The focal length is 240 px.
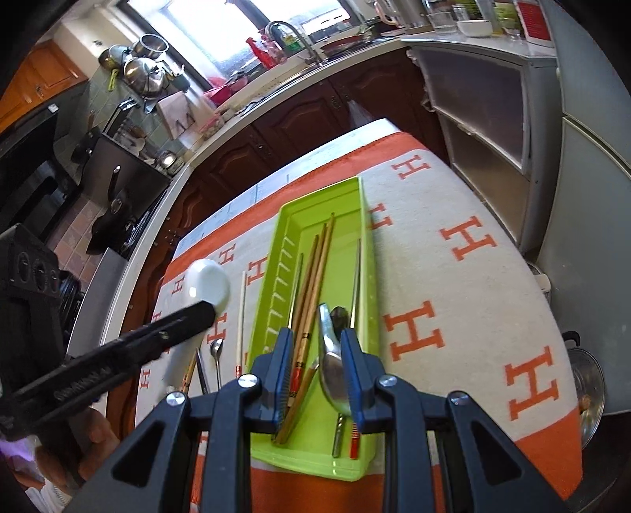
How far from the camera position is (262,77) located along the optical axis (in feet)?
3.450

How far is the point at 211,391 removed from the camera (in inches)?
10.85

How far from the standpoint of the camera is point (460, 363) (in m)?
0.157

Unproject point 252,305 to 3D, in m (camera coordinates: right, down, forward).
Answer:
(-0.088, 0.046, 0.320)

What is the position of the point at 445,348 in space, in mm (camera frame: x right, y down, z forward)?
(105, 62, 170)

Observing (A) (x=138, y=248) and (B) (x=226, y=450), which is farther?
(A) (x=138, y=248)

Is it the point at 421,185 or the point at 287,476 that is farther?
the point at 421,185

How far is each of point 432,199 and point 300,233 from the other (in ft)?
0.603

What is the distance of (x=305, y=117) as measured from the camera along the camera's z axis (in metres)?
0.841

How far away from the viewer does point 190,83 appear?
998 millimetres

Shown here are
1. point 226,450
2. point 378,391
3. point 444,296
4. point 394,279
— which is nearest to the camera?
point 226,450

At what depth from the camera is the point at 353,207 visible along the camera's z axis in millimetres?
303

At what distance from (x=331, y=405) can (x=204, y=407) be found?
15.1cm

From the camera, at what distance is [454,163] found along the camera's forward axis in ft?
2.950

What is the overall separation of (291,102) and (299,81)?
0.320 ft

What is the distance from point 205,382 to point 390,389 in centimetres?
30.5

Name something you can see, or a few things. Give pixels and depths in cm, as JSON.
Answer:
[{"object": "metal spoon", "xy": [333, 367], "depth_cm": 18.2}]

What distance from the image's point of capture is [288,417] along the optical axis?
7.80 inches
